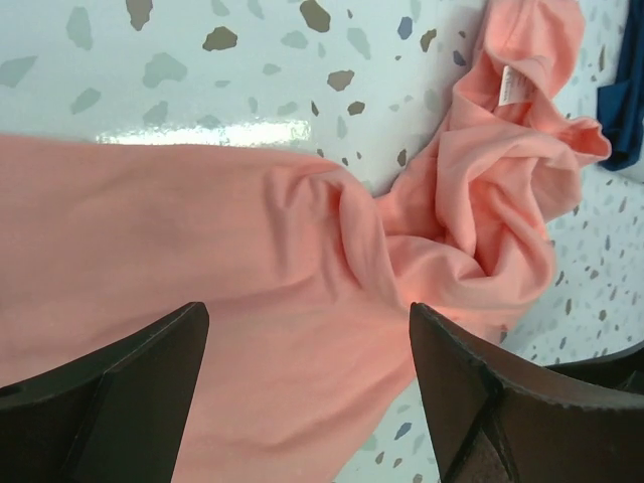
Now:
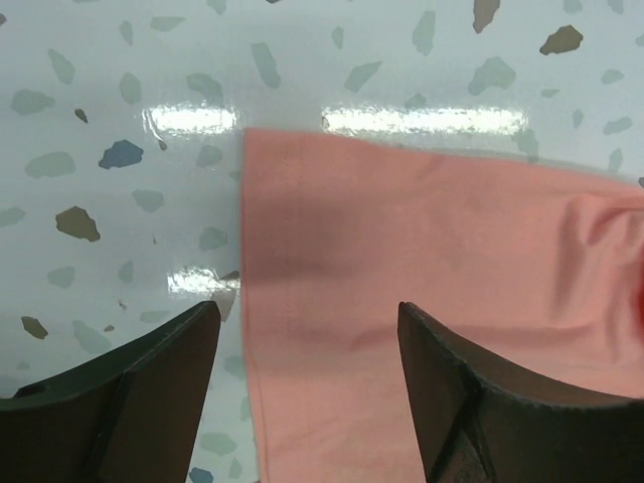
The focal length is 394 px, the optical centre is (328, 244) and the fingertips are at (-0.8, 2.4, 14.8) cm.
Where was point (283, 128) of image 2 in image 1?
out of view
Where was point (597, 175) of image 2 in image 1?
[281, 150]
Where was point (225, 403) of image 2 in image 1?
out of view
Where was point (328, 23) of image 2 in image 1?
out of view
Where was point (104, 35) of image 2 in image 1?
out of view
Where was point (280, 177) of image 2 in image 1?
out of view
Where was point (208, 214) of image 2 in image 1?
out of view
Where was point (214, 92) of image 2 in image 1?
out of view
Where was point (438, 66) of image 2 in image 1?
[104, 61]
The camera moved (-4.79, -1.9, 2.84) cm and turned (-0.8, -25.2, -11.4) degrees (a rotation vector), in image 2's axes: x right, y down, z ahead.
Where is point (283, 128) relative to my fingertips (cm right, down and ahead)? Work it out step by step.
In image 1: out of view, so can't triangulate
Estimated depth ≈ 17.3 cm
Right of the camera = (x − centre x) × depth ÷ focal length = (283 − 328) × 17.3 ÷ 394 = -2.0 cm
Down from the camera = (y − centre y) × depth ÷ focal length = (128 − 244) × 17.3 ÷ 394 = -5.1 cm
Offset = (right, down, depth) − fingertips = (-2.0, -5.1, 17.3) − (-0.8, 2.4, 14.8) = (-1.2, -7.5, 2.5) cm
Is that point where the fingertips would close? no
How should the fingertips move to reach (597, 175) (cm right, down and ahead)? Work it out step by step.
In image 1: (281, 150)
Lens distortion: small
Corrected for the turn = (281, 150) rotated by (0.8, 25.2, 11.4) degrees = (480, 149)
Parallax in x = 480 − 597 = -117 px
Pixels from centre = 480 − 328 = 152 px
Depth = (focal length × move right − pixels from centre × move ahead) ÷ parallax = (394 × (-4.79) − 152 × 2.84) ÷ (-117) = (-1887.26 − 431.68) ÷ (-117) = -2318.94 ÷ (-117) = 19.8 cm
Right of the camera ≈ 13.7 cm
Down from the camera ≈ -3.5 cm
Offset = (right, down, depth) − fingertips = (13.7, -3.5, 19.8) − (-0.8, 2.4, 14.8) = (14.5, -5.9, 5.0) cm
Is that point where the fingertips would close? no
